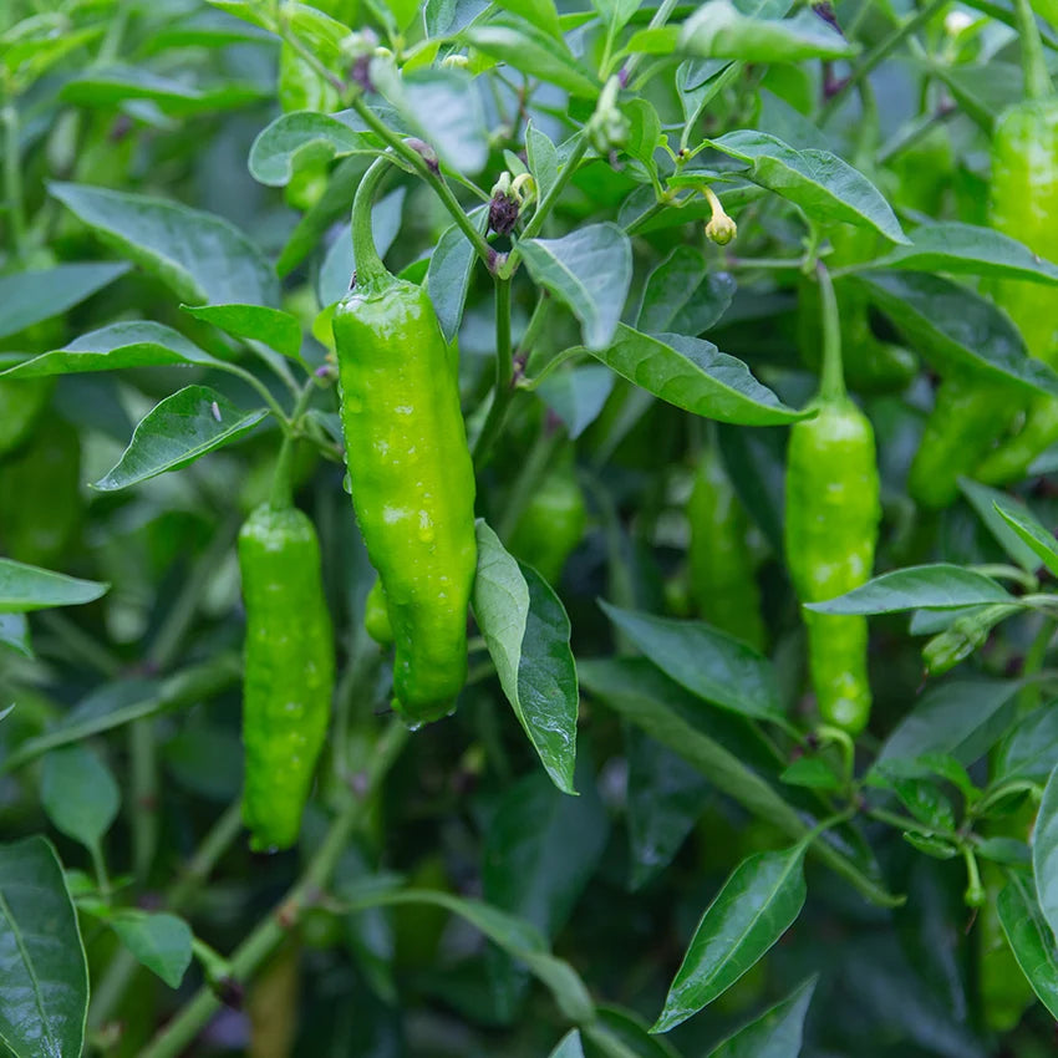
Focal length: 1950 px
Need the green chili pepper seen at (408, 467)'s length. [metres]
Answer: 0.117 metres
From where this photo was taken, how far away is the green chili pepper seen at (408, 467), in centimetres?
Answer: 41.3 centimetres
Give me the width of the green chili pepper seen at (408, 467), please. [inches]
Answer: 1.0 inches
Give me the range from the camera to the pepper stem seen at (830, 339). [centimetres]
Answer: 47.8 centimetres
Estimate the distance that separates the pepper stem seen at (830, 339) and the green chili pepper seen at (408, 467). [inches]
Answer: 4.9 inches
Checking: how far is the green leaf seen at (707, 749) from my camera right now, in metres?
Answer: 0.479 metres
